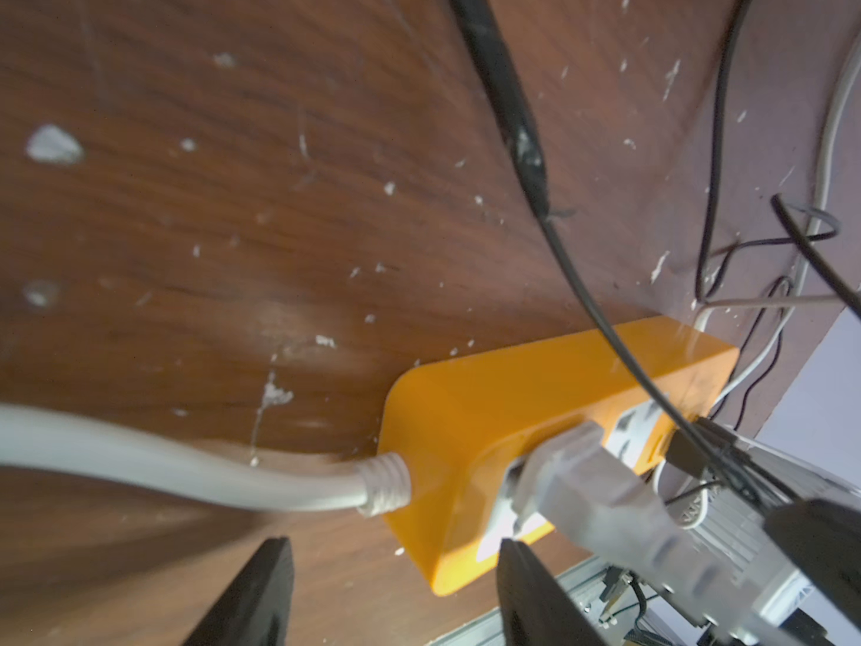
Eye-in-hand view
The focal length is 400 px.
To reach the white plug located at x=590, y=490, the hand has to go right.
